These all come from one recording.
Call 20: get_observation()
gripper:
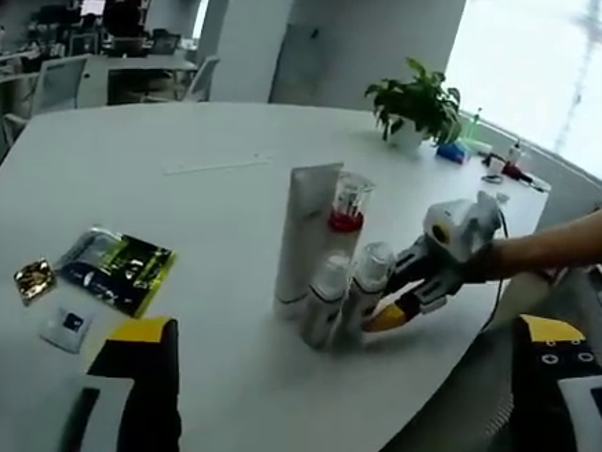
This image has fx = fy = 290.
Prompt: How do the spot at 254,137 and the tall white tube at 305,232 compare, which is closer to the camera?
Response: tall white tube at 305,232

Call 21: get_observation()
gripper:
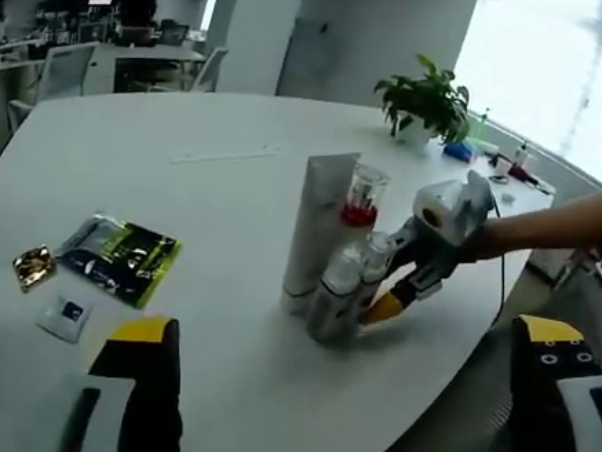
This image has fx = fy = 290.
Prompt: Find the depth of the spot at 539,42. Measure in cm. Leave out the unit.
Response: 139.3

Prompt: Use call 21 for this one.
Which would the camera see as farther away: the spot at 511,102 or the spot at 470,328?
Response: spot at 511,102

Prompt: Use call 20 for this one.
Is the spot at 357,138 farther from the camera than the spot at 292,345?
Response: Yes.

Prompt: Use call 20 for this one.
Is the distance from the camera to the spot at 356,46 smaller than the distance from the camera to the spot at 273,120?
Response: No.

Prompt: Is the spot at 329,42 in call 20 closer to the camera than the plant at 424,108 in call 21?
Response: No.

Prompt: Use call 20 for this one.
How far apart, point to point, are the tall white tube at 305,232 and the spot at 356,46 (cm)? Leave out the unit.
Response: 329.0

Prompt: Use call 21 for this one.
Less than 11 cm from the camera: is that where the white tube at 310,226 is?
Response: No.

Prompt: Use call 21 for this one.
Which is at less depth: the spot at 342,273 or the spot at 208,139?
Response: spot at 342,273

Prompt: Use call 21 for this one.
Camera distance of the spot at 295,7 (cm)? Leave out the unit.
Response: 253.0

